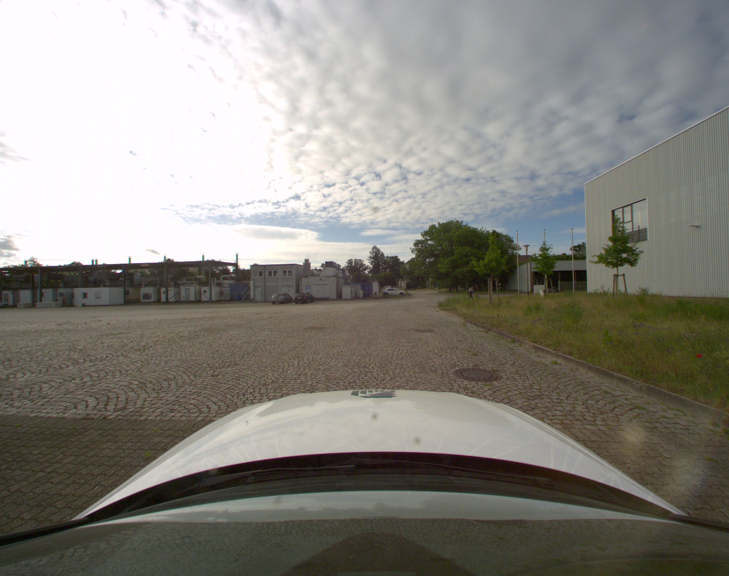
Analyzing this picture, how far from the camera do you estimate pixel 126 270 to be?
51009 mm

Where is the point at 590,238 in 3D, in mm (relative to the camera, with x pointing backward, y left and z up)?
(-34876, -28280, 6079)

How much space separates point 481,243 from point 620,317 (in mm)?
46992

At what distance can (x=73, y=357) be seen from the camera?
255 inches

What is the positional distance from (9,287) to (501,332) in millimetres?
86294

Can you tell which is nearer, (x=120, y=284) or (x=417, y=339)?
(x=417, y=339)

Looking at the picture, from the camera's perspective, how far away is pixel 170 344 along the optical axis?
788 cm

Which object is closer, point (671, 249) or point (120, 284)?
point (671, 249)

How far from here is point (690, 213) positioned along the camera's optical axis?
76.3 ft

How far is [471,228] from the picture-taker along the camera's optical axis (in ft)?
185

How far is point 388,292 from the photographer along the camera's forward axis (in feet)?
173

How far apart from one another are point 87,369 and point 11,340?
8.49m

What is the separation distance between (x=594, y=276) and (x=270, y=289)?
45.2m

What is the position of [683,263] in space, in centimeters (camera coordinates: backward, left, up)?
(-2390, -2753, 193)

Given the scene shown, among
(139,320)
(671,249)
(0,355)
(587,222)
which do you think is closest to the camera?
(0,355)

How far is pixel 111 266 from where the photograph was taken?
167ft

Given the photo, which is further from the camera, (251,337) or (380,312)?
(380,312)

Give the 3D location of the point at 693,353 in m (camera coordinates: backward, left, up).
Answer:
(-3.54, -4.21, -0.86)

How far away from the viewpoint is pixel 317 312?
18.3 m

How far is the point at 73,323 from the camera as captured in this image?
1602cm

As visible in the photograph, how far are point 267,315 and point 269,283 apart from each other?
28.9 meters

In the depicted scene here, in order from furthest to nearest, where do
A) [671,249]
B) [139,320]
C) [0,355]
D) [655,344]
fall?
1. [671,249]
2. [139,320]
3. [0,355]
4. [655,344]

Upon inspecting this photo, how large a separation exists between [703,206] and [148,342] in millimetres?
37678
